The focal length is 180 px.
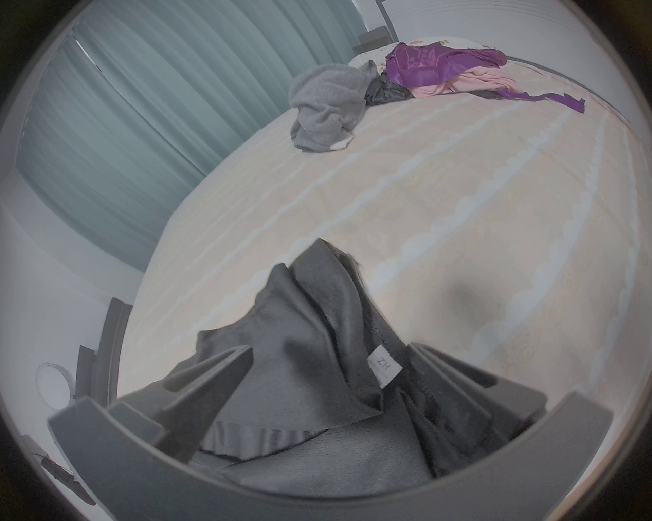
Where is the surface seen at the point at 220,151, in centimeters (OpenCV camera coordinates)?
(-80.4, -83.5, 109.4)

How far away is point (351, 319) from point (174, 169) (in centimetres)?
172.3

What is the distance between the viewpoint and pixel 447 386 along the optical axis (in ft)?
0.171

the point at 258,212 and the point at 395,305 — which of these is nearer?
the point at 395,305

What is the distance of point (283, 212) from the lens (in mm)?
222

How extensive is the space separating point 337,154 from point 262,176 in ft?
0.587

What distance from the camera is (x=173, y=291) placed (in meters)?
0.305

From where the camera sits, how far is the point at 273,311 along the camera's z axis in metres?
0.127

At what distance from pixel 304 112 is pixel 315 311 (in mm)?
311

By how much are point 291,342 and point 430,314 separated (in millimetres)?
92

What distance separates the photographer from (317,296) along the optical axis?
0.120 meters

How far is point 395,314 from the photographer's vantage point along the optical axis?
0.351 feet

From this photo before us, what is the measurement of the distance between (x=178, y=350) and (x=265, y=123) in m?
1.444

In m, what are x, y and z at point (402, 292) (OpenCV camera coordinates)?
(0.052, 0.022, 0.111)

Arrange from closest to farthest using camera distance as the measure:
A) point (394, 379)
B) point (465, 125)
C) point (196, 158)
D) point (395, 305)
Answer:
1. point (394, 379)
2. point (395, 305)
3. point (465, 125)
4. point (196, 158)

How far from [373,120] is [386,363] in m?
0.353

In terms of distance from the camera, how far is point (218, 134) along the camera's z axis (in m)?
0.996

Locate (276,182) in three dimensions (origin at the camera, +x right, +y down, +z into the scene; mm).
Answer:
(-85, -135, 283)

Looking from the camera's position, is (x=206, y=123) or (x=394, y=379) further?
(x=206, y=123)

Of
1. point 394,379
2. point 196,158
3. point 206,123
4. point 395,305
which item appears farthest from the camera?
point 196,158

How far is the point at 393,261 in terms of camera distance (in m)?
0.125

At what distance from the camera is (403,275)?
11.6 cm
